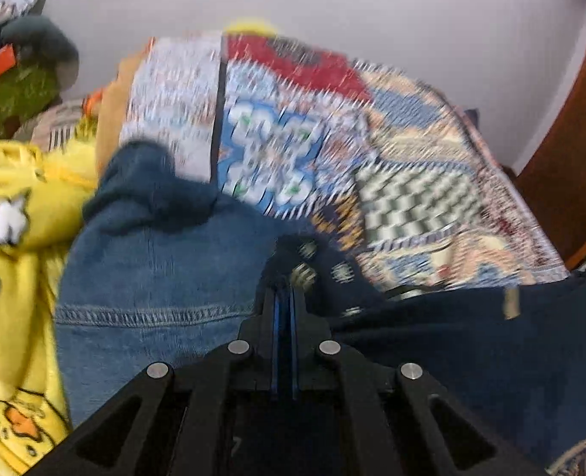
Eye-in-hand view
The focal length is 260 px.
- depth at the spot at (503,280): 180 millimeters
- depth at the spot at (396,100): 353 millimeters
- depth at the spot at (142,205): 164 millimeters
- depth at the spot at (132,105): 194 millimeters
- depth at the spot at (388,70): 413 millimeters
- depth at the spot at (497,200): 332 millimeters
